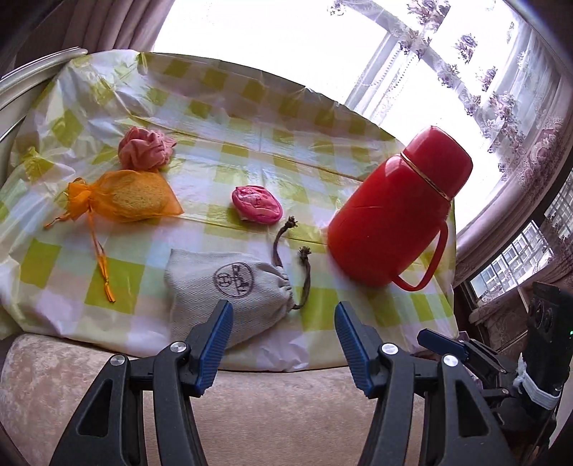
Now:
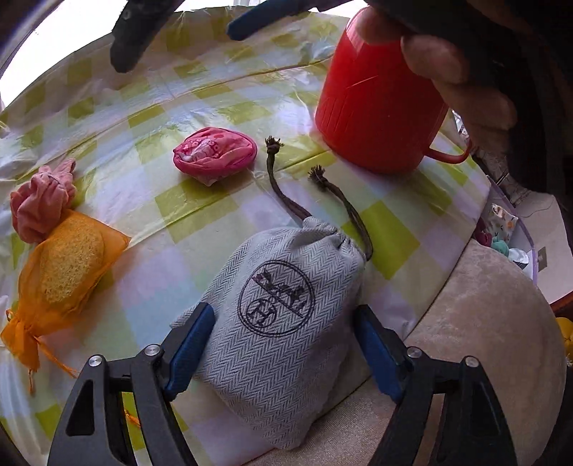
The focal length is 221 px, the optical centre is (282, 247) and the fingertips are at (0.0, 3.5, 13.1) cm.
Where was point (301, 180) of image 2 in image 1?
[293, 251]
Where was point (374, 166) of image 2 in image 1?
[347, 268]
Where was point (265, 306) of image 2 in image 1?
[227, 278]
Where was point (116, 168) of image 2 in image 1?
[198, 170]
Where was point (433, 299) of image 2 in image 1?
[331, 366]
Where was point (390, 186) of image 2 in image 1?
[350, 287]
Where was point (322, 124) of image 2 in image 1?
[331, 226]
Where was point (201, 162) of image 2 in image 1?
[245, 204]
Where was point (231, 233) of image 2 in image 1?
[234, 248]
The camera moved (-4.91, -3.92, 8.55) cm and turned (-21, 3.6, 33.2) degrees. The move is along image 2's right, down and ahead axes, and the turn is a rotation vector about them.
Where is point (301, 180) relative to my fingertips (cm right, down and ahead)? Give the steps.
Same point in image 1: (293, 251)
Lens distortion: small
Corrected for the turn = (293, 251) rotated by (21, -3.6, -33.2) degrees = (256, 168)
Disparity in x = 256 - 301 = -45 px
Pixels from centre = 256 - 282 = -26 px
Depth = (focal length * move right - pixels from centre * move ahead) / disparity = (221 * (-4.91) - (-26) * 8.55) / (-45) = (-1085.11 - (-222.3)) / (-45) = -862.81 / (-45) = 19.2 cm
Right of the camera ~ 1.7 cm
Down from the camera ~ -6.0 cm
From the fingertips = (right, down, depth) - fingertips = (1.7, -6.0, 19.2) - (0.0, 3.5, 13.1) = (1.7, -9.5, 6.1) cm
Between the fingers? no
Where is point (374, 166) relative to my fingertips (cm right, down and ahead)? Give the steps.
Same point in image 1: (347, 268)
Lens distortion: too large to triangulate
Depth by eye ~ 19.7 cm
Right of the camera ~ 9.2 cm
Down from the camera ~ -8.1 cm
From the fingertips = (right, down, depth) - fingertips = (9.2, -8.1, 19.7) - (0.0, 3.5, 13.1) = (9.2, -11.6, 6.6) cm
Between the fingers? no
